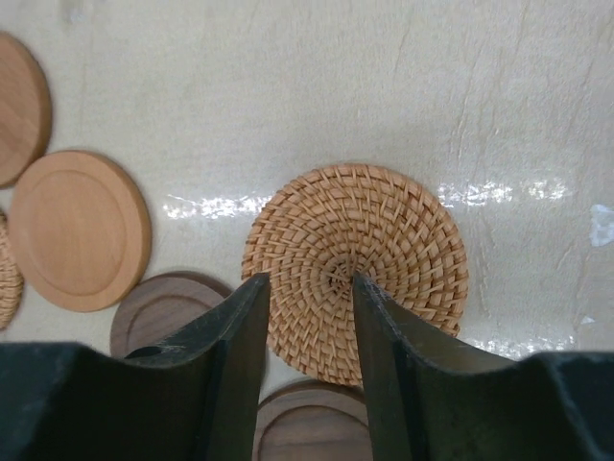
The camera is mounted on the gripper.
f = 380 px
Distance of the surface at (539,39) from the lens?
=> About 155 mm.
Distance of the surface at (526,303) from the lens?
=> About 168 mm.
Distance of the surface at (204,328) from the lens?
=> About 89 mm.
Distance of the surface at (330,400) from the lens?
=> About 187 mm.
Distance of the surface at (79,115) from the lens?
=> About 205 mm.
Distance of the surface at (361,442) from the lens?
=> About 186 mm.
